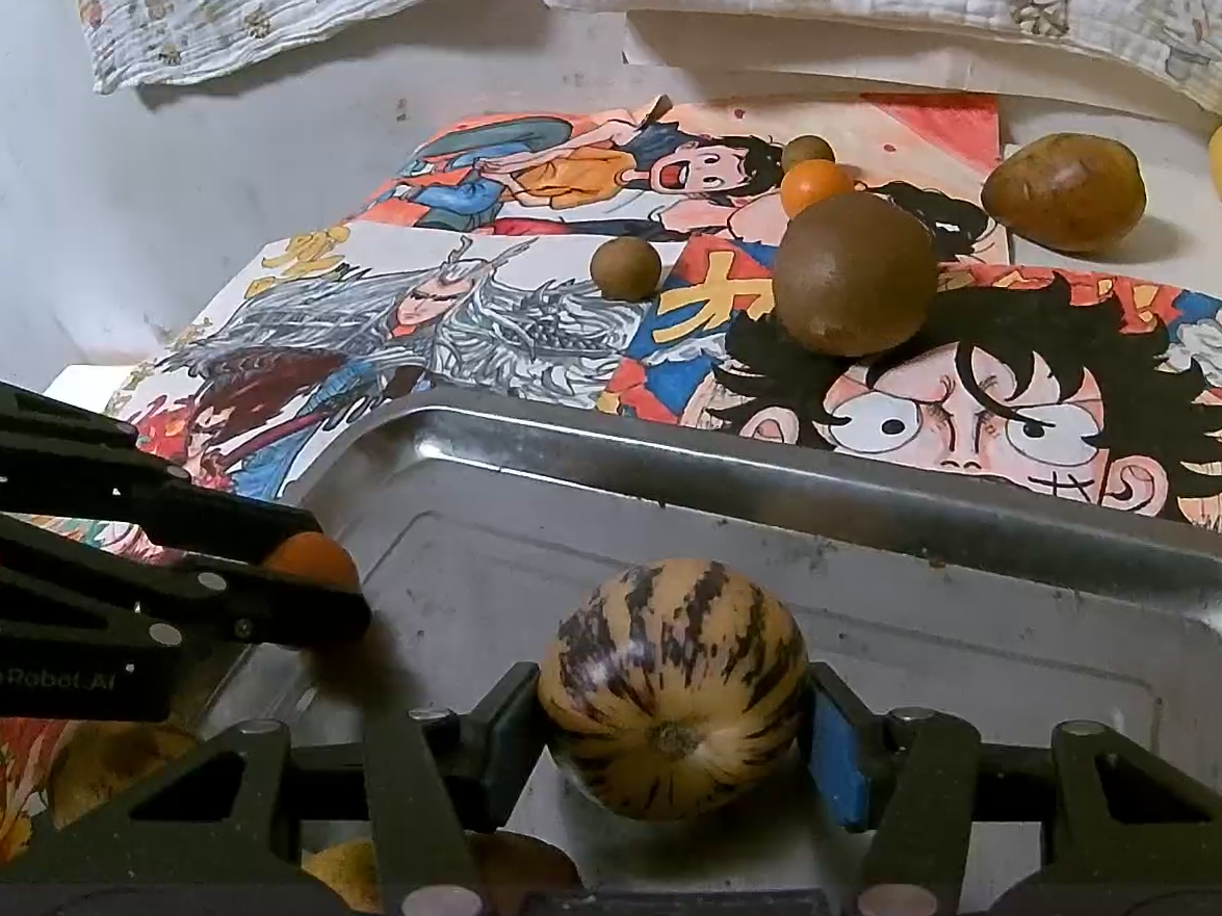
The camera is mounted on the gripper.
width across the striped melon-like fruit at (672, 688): 4.8 centimeters
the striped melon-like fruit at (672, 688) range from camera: 12.2 centimeters
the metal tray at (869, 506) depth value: 20.3 centimeters
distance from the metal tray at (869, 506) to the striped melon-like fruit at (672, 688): 10.1 centimeters
